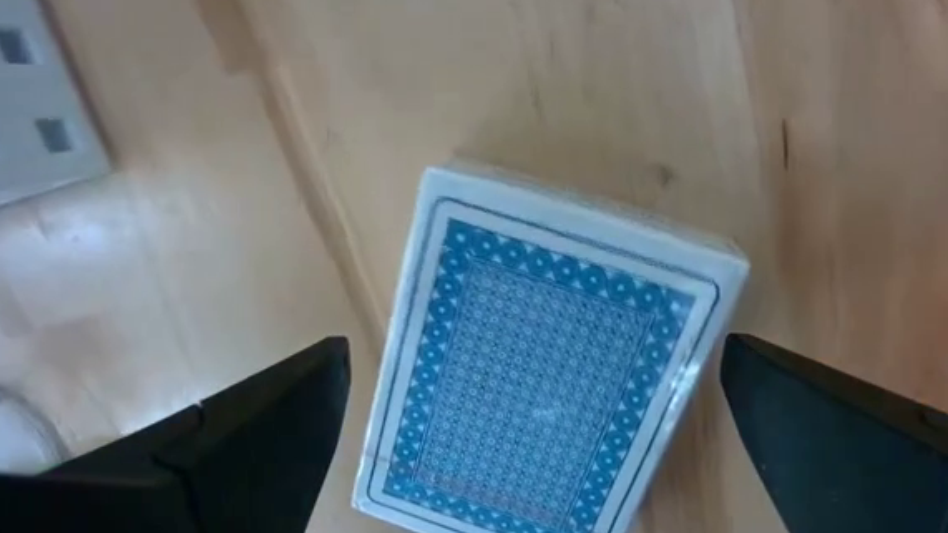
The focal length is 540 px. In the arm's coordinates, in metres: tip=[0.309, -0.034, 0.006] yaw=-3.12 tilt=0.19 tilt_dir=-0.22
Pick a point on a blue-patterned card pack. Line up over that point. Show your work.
Blue-patterned card pack: pixel (565, 298)
Where the gripper would land: (540, 356)
Gap right in the picture ≈ 0.004 m
Gap up in the picture ≈ 0.014 m
Picture right, in the arm's axes = (cos(yaw), sin(yaw)) = (cos(-3.12), sin(-3.12)) = (-1.000, -0.022)
Picture up, in the arm's axes = (-sin(yaw), cos(yaw)) = (0.022, -1.000)
Move = gap right × picture right + gap up × picture up = 0.004 × (-1.000, -0.022) + 0.014 × (0.022, -1.000) = (-0.004, -0.014) m
Target = tip + move = (0.309, -0.034) + (-0.004, -0.014) = (0.305, -0.048) m
Distance to move = √((-0.004)² + (-0.014)²) = 0.015 m
Already lined up (within 0.02 m)? 0.015 < 0.02, so yes
